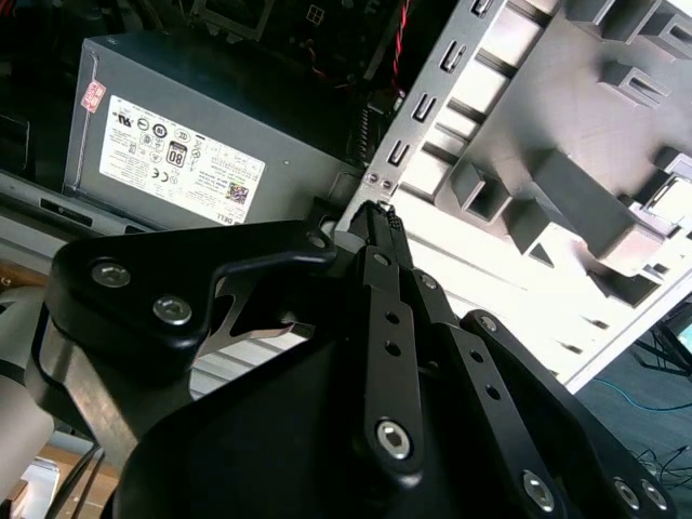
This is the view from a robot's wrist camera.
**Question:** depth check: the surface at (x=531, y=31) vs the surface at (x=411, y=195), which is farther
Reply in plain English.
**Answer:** Of the surface at (x=531, y=31) and the surface at (x=411, y=195), the camera is farther from the surface at (x=411, y=195).

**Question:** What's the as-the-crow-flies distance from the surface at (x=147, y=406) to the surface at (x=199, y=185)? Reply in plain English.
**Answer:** Straight-line distance, the surface at (x=147, y=406) to the surface at (x=199, y=185): 16.8 cm.

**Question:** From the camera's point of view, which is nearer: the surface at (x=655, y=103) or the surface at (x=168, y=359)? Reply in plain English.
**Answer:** Between the surface at (x=655, y=103) and the surface at (x=168, y=359), the lens is nearest to the surface at (x=168, y=359).

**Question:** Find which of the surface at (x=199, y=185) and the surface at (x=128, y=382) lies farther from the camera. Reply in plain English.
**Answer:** In terms of distance to the camera, between the surface at (x=199, y=185) and the surface at (x=128, y=382) the larger belongs to the surface at (x=199, y=185).

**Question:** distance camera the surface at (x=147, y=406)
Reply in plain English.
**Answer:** The surface at (x=147, y=406) is at a depth of 6.9 cm.

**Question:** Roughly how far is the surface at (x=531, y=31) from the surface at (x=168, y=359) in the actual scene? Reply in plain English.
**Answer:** The actual distance between the surface at (x=531, y=31) and the surface at (x=168, y=359) is close to 34.6 cm.

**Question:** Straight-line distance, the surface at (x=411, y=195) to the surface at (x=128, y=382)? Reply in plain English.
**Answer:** Straight-line distance, the surface at (x=411, y=195) to the surface at (x=128, y=382): 33.8 cm.

